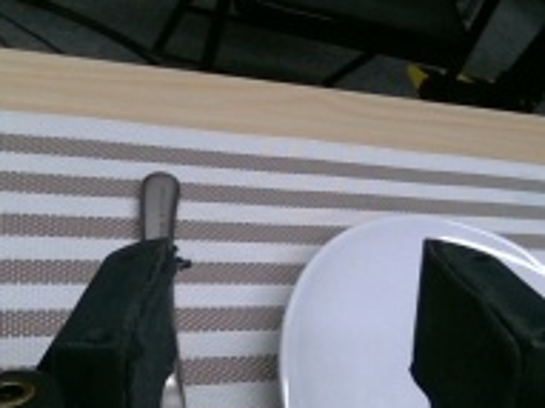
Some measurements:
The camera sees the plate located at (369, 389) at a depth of 24.6 centimetres.
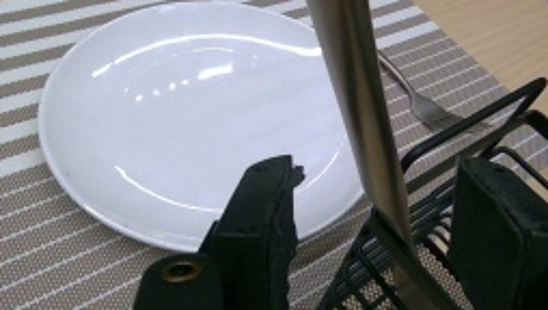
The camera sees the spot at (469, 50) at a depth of 38.0 centimetres.
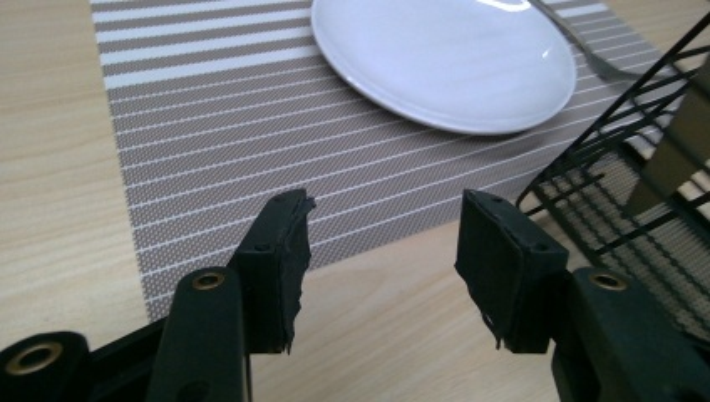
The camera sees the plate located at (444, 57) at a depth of 27.4 centimetres.
